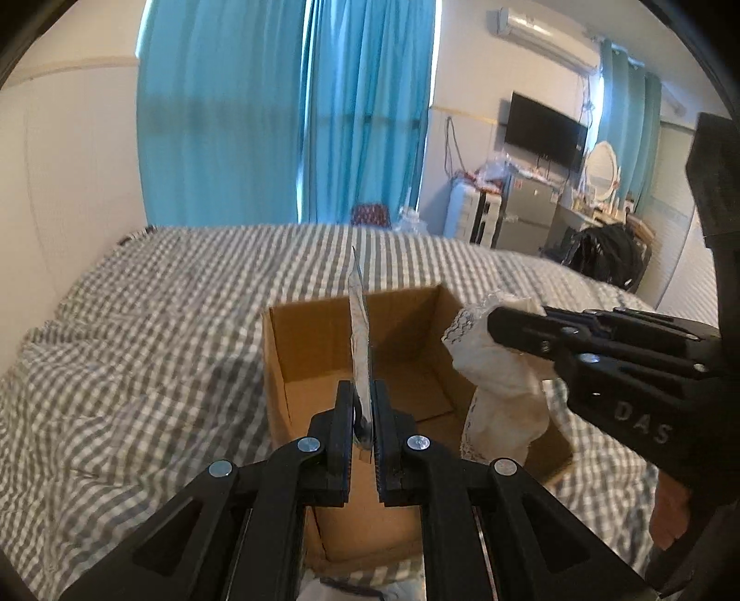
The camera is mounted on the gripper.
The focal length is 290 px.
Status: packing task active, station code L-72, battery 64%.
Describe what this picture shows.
Black robotic grippers are working around a cardboard box on a checked bedcover, with one holding a white lace-trimmed cloth, in a room with blue curtains and a wall-mounted TV.

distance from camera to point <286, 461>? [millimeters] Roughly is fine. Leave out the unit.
63

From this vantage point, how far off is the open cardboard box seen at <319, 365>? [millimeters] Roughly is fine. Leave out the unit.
300

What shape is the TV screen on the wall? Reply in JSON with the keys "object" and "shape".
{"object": "TV screen", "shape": "rectangular"}

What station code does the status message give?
The station code is L-72.

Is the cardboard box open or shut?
The cardboard box is open.

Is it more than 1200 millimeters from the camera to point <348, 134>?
yes

